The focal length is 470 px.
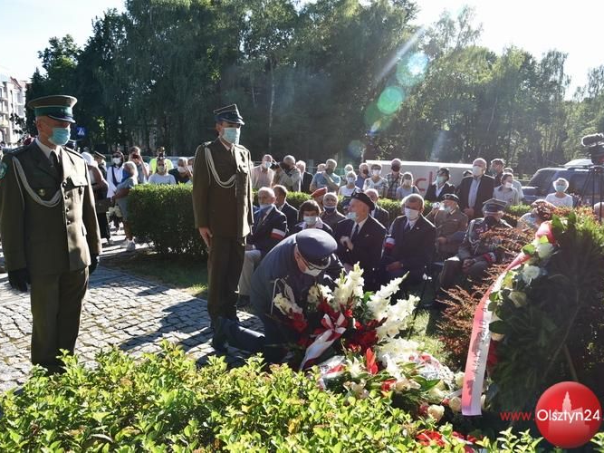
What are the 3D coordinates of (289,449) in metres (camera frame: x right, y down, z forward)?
(-0.05, 0.79, 1.64)

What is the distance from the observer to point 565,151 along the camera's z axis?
185ft

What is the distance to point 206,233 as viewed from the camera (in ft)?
16.5

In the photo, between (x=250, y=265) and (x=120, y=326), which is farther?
(x=250, y=265)

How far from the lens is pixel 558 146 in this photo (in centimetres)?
5469

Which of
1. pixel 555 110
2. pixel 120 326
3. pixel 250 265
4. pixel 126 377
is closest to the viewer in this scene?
pixel 126 377

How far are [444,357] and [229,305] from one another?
2331mm

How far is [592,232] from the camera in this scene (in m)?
2.60

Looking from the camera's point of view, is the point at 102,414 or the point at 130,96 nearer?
the point at 102,414

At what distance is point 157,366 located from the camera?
243cm

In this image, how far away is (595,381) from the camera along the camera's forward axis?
114 inches

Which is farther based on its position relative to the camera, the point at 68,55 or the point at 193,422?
the point at 68,55

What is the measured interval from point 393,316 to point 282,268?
101 centimetres

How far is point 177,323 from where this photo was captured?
541cm

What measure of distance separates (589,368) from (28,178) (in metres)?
4.07

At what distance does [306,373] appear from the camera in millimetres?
3400

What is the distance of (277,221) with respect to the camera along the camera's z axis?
6546 mm

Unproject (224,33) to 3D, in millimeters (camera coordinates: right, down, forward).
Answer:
(-5494, -13619, 32797)

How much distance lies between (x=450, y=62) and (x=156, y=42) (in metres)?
21.6

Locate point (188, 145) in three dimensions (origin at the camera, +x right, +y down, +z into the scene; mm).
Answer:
(-8104, -5794, 33288)

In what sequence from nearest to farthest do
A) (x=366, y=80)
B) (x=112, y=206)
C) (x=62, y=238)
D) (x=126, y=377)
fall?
(x=126, y=377) < (x=62, y=238) < (x=112, y=206) < (x=366, y=80)

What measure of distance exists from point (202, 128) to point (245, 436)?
32.7m

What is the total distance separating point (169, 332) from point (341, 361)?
8.70 feet
